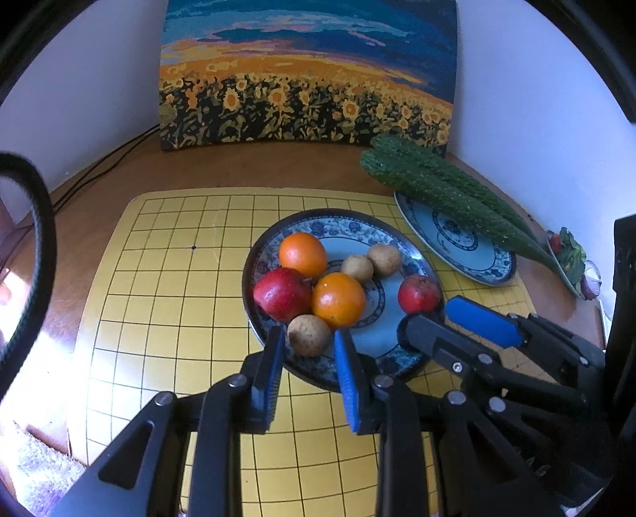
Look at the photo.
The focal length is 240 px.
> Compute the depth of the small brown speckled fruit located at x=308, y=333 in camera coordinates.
124 millimetres
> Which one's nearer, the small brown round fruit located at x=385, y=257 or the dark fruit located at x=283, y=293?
the dark fruit
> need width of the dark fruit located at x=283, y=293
29 millimetres
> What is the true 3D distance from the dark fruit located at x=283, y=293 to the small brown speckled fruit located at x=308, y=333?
25 millimetres
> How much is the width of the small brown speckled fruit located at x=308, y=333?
23 millimetres
